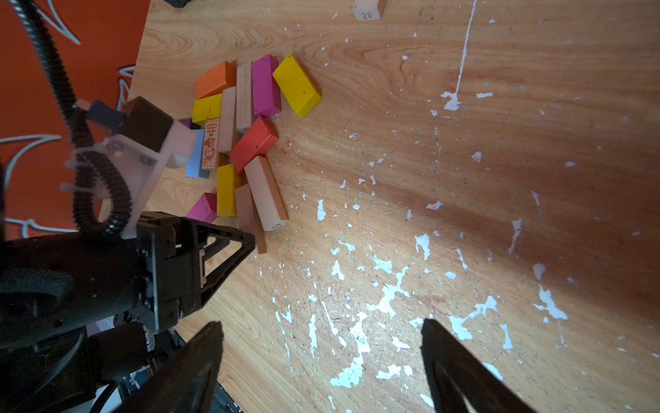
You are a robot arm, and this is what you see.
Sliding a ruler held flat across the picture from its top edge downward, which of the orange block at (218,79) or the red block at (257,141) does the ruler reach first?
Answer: the orange block
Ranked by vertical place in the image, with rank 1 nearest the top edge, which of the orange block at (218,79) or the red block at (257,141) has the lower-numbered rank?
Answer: the orange block
